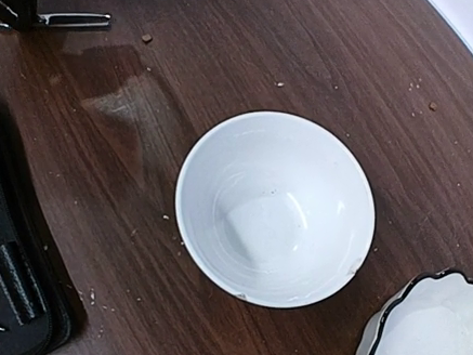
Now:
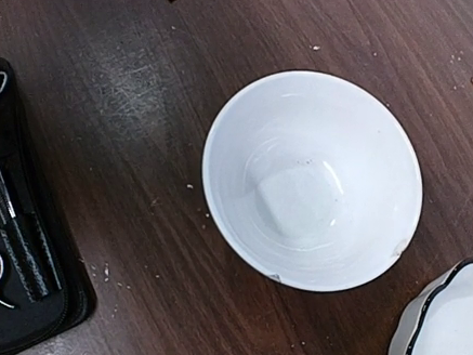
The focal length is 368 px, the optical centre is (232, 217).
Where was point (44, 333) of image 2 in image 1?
[34, 354]
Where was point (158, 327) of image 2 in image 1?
[141, 345]
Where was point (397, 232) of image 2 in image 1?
[353, 252]
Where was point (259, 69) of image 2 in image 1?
[227, 107]
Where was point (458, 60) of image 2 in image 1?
[416, 87]
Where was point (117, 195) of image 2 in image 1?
[100, 226]
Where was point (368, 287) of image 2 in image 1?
[331, 303]
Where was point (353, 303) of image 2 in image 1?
[318, 319]
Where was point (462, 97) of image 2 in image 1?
[420, 123]
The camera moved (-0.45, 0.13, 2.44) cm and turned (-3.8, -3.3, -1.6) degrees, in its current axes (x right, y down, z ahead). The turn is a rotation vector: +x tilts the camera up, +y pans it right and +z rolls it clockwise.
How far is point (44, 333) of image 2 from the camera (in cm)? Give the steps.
In image 1: (34, 354)
Lens distortion: too large to triangulate
Estimated depth: about 19.7 cm
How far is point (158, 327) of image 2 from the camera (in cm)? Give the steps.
In image 1: (141, 345)
Lens distortion: too large to triangulate
Estimated depth: about 21.4 cm
